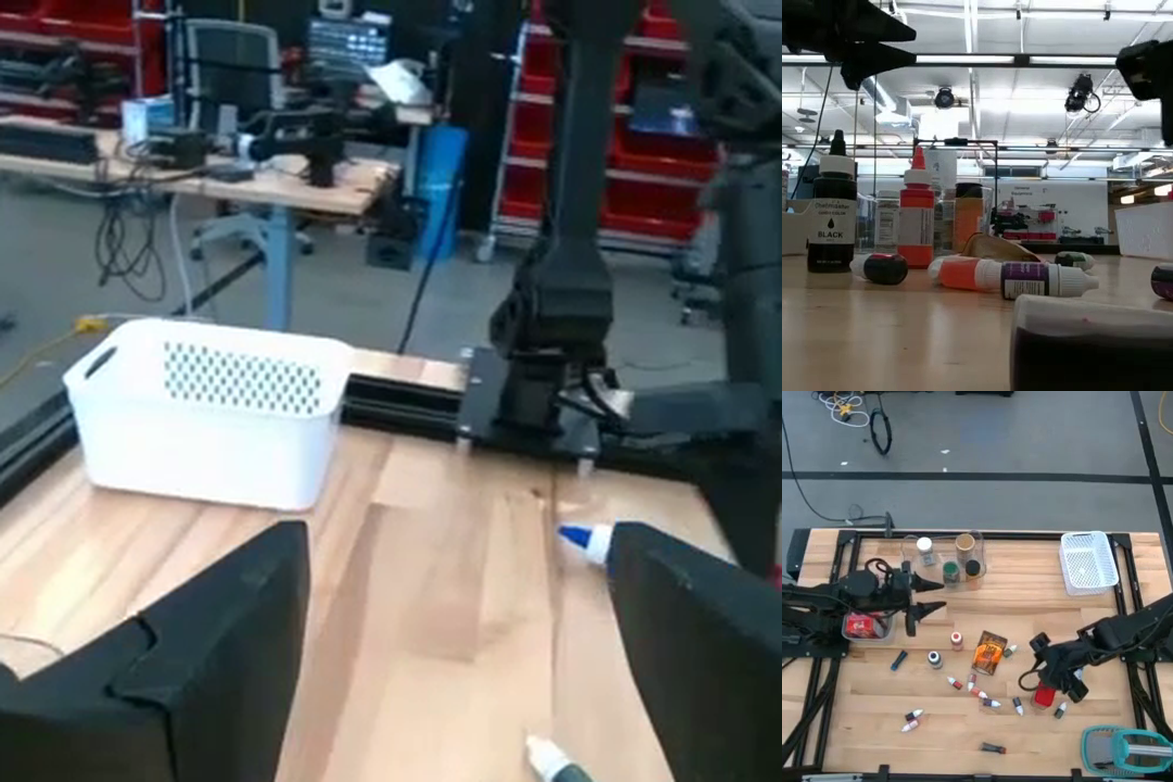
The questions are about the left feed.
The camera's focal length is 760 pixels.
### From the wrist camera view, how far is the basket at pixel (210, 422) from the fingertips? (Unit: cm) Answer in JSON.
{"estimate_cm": 43.9}

